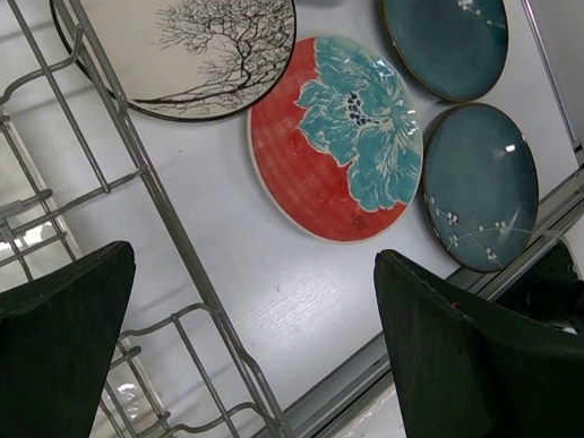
(1) Now determine: the red plate at column 337, row 134 or pixel column 498, row 130, which is farther from the camera?
Solution: Pixel column 498, row 130.
(2) Roughly how much farther back than pixel column 196, row 126 is pixel column 489, row 225 in inches? Roughly is fine.
Solution: 7 inches.
(3) If I'm looking through this camera, how far away is the cream plate at column 157, row 19 in inches? Roughly is fine.
Solution: 15 inches.
(4) the depth at pixel column 349, row 308 in inches? Roughly is fine.
Solution: 19 inches.
(5) Report the depth value at pixel column 393, row 247. (in inches) Roughly is fine.
Solution: 20 inches.
(6) depth from camera for pixel column 570, row 243
(in inches) Roughly is fine.
Solution: 27 inches.
(7) From the camera, how far is pixel column 263, row 435 in inches? Roughly is fine.
Solution: 17 inches.
(8) Any idea how far the cream plate at column 157, row 19 is from the red plate at column 337, row 134 in inches? Roughly is fine.
Solution: 8 inches.
